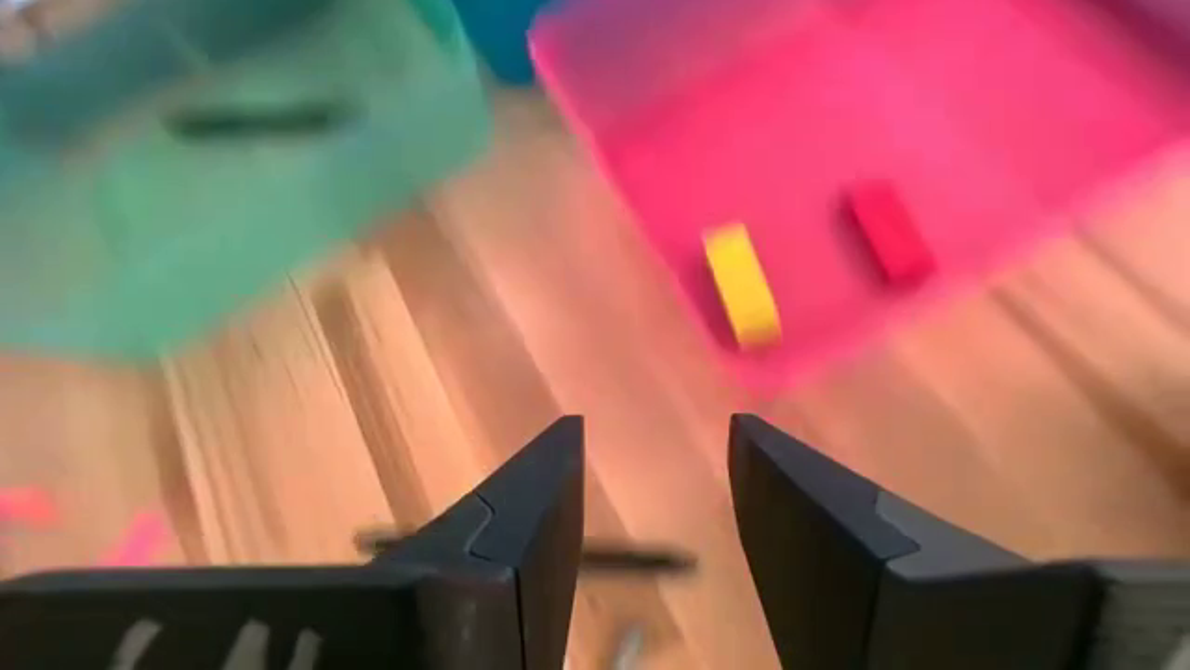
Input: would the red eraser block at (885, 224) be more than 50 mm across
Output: No
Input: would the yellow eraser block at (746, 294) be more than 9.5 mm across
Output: Yes
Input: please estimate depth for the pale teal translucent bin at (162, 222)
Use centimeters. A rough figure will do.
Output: 36 cm
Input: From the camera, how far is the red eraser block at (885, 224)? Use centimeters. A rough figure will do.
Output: 26 cm
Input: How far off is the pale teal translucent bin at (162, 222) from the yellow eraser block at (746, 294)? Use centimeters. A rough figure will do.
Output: 34 cm
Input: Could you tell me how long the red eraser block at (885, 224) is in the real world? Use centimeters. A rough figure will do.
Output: 5 cm
